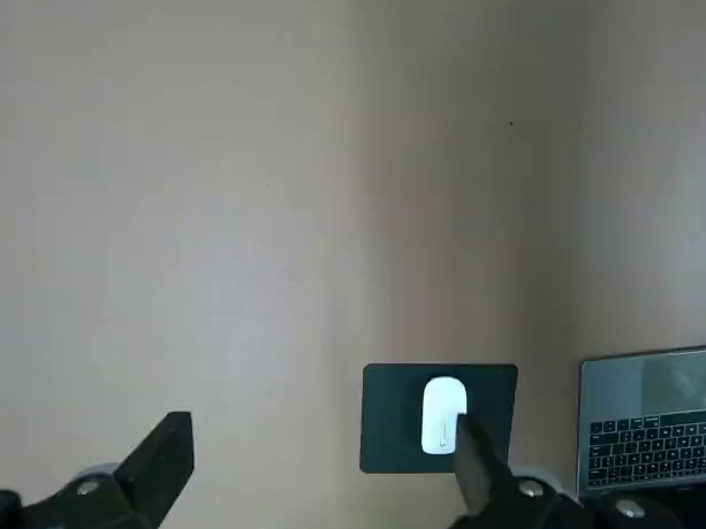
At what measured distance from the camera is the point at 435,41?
1.690 ft

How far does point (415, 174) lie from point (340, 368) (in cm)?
26.4

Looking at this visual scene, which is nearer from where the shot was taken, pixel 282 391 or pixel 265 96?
pixel 265 96

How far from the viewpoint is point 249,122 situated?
0.520 metres

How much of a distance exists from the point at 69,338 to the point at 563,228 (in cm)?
63.7

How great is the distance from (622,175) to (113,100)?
61.4 cm

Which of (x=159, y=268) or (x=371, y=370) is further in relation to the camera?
(x=371, y=370)

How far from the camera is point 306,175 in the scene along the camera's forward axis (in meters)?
0.535

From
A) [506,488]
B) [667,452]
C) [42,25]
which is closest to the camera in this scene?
[506,488]

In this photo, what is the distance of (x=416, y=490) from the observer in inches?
24.39

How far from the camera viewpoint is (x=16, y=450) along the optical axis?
576 mm

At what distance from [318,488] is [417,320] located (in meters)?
0.275

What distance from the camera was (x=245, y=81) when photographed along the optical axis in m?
0.512

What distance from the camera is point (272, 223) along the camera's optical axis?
54.3 centimetres

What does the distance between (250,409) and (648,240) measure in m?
0.562

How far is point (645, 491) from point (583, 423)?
15.2cm

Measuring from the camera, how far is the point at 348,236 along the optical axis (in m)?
0.551

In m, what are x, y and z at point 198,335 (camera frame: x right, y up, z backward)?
(-0.196, -0.090, -0.563)

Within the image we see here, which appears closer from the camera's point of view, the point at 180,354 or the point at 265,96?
the point at 265,96

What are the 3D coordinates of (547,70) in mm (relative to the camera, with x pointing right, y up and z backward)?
(228, 228, -527)

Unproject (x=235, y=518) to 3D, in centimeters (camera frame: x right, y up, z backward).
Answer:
(-16.5, -35.6, -61.2)

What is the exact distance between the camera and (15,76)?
498mm

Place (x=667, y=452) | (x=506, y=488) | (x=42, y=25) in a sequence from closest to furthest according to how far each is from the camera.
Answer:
1. (x=506, y=488)
2. (x=42, y=25)
3. (x=667, y=452)
